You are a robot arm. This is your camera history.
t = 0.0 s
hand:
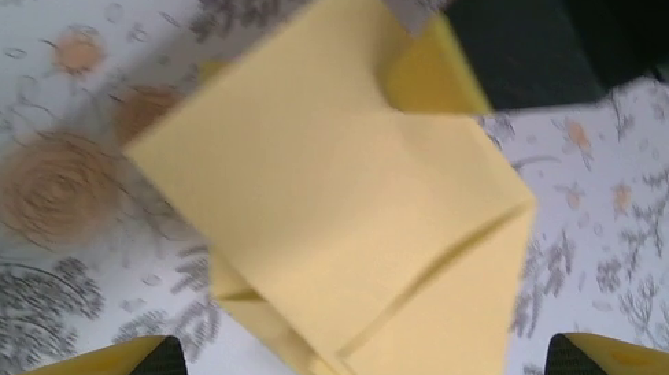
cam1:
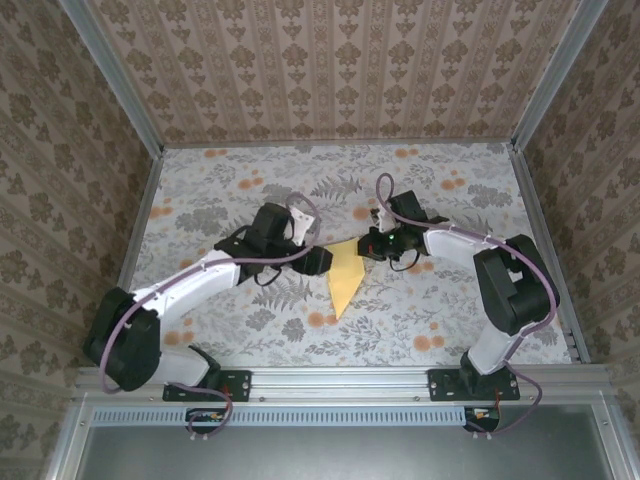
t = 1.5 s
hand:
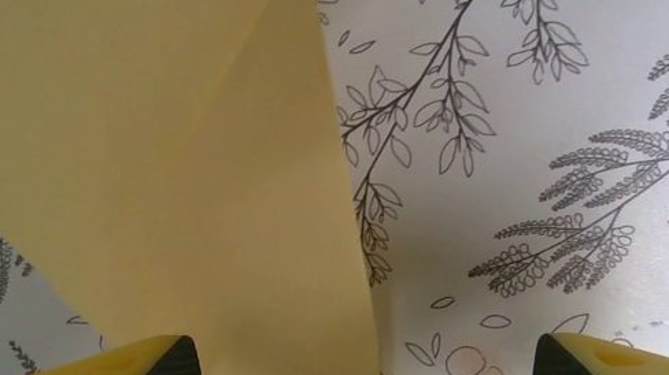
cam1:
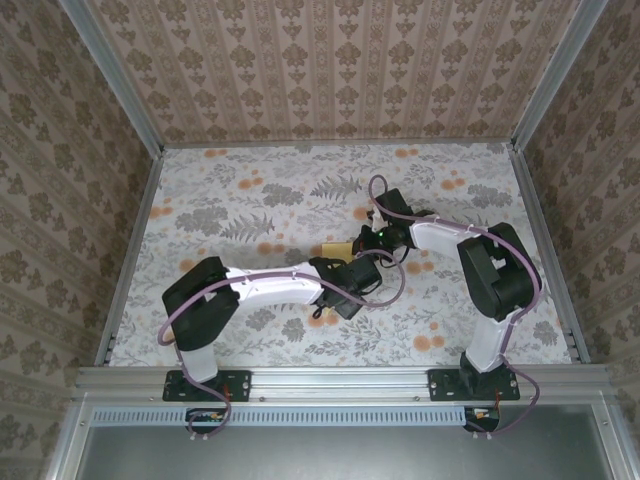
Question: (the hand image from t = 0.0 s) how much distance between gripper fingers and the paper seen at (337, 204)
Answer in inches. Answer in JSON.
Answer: {"value_in": 3.5}

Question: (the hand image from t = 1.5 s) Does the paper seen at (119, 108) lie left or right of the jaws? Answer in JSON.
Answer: {"value": "left"}

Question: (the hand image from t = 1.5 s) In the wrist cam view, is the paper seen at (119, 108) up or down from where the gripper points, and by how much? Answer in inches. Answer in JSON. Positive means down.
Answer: {"down_in": -1.2}

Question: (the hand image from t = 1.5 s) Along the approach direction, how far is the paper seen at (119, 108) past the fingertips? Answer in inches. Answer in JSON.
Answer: {"value_in": 1.8}

